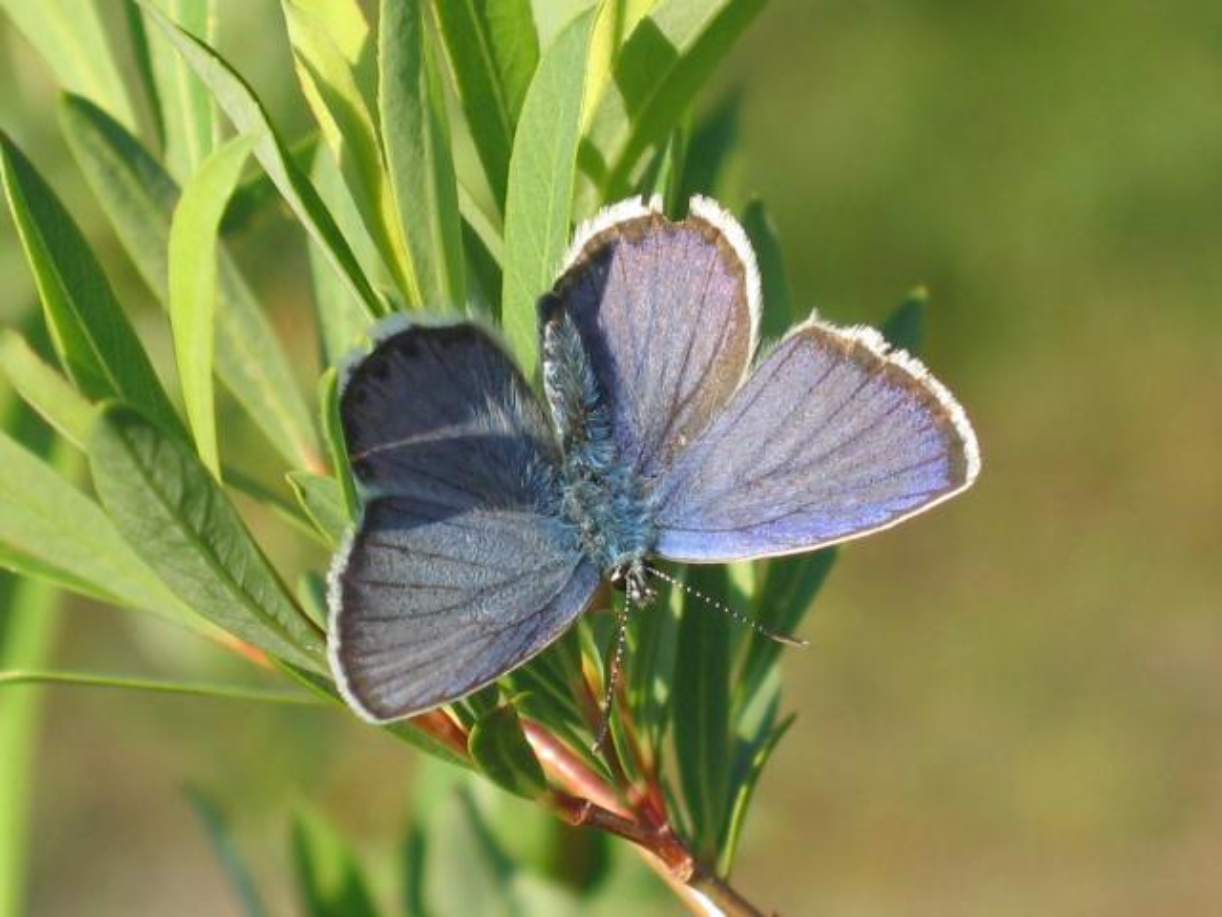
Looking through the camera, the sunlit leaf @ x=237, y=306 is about 11 centimetres away.
